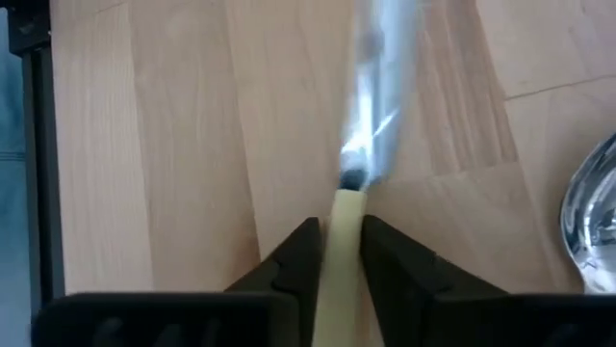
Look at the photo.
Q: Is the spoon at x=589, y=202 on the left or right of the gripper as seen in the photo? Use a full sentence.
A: For alignment with the spoon at x=589, y=202, the direction of travel is right.
